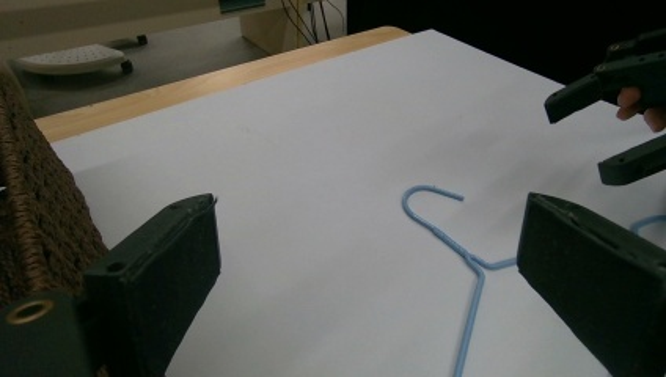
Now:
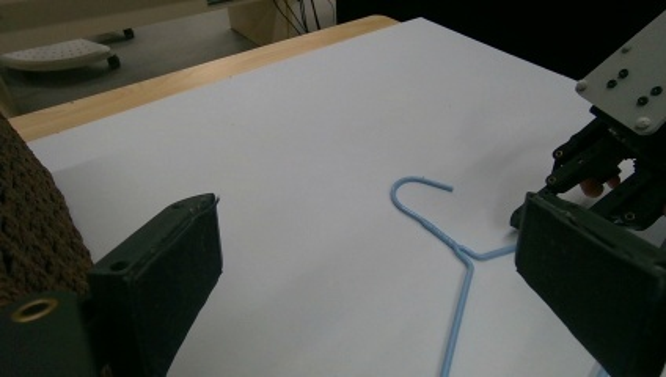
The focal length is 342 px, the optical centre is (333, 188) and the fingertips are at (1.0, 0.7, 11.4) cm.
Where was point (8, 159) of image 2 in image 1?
[39, 159]
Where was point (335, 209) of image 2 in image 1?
[346, 216]
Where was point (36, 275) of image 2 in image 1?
[70, 270]
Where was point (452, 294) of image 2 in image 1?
[463, 302]
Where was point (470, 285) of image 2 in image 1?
[481, 293]
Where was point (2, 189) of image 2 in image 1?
[37, 187]
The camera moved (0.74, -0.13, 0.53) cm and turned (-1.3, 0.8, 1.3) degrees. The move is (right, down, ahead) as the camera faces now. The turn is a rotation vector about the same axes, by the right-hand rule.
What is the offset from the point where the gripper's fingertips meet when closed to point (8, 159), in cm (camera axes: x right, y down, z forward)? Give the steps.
Match in image 1: (39, 159)
Lens distortion: small
Corrected for the turn = (39, 159) rotated by (1.3, -0.8, -1.3) degrees = (29, 158)
Shift in x = 29 - 8 = 21 px
Pixels from centre = 29 - 333 = -304 px
Depth = (focal length * move right - pixels from centre * move ahead) / shift = (342 * 0.74 - (-304) * 0.53) / 21 = (253.08 - (-161.12)) / 21 = 414.2 / 21 = 19.7 cm
Right of the camera ≈ -18.9 cm
Down from the camera ≈ -1.7 cm
From the fingertips = (right, down, depth) - fingertips = (-18.9, -1.7, 19.7) - (1.0, 0.7, 11.4) = (-19.9, -2.4, 8.3) cm
Would the fingertips close on that exact spot? no
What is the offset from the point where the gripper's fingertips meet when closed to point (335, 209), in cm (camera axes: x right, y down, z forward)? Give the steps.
Match in image 1: (346, 216)
Lens distortion: small
Corrected for the turn = (346, 216) rotated by (1.3, -0.8, -1.3) degrees = (342, 208)
Shift in x = 342 - 335 = 7 px, too small to triangulate
Estimated depth ≈ 29.8 cm
Right of the camera = (x - centre x) * depth / focal length = (335 - 333) * 29.8 / 342 = 0.2 cm
Down from the camera = (y - centre y) * depth / focal length = (209 - 188) * 29.8 / 342 = 1.8 cm
From the fingertips = (right, down, depth) - fingertips = (0.2, 1.8, 29.8) - (1.0, 0.7, 11.4) = (-0.8, 1.1, 18.4) cm
Would the fingertips close on that exact spot? no
